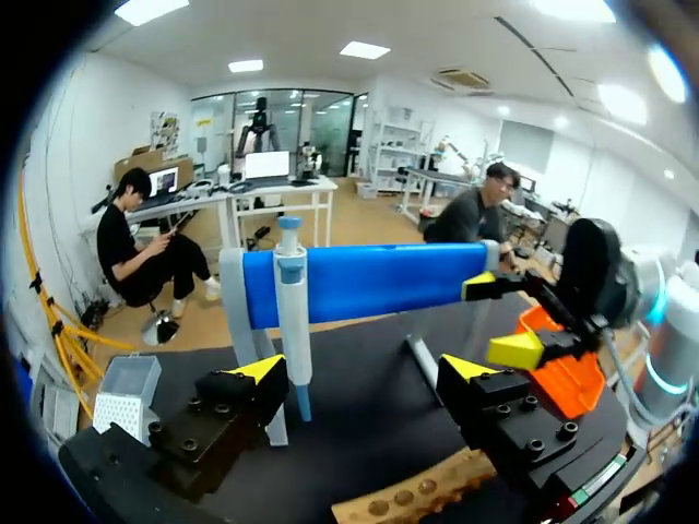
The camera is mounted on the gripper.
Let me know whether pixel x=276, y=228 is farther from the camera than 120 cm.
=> yes
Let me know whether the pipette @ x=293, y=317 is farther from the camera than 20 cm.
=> no
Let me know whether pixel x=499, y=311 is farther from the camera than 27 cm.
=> yes
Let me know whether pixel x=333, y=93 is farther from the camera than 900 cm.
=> no
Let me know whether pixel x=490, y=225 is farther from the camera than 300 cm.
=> no
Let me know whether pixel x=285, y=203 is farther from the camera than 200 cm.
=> yes
